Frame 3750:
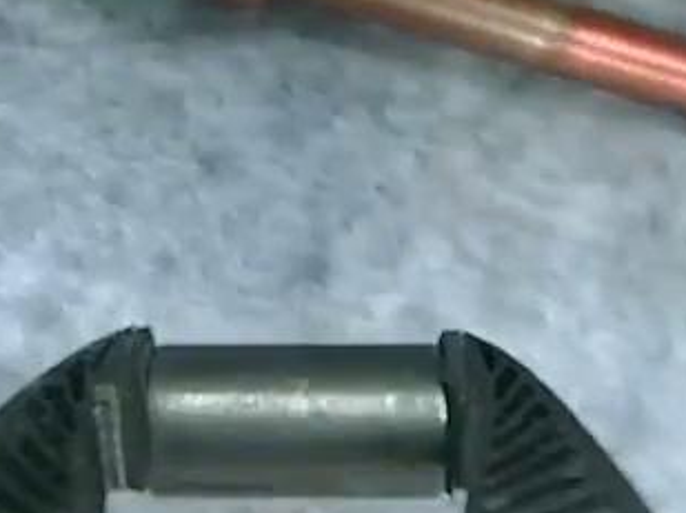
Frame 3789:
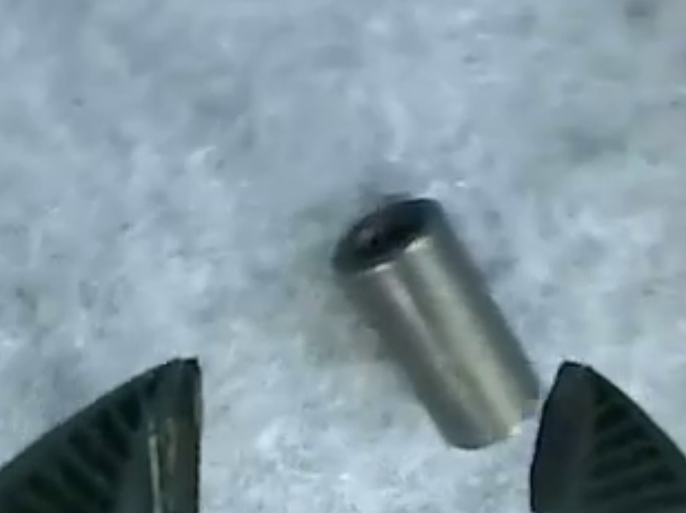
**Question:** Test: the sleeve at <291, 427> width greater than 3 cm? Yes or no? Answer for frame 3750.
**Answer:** No

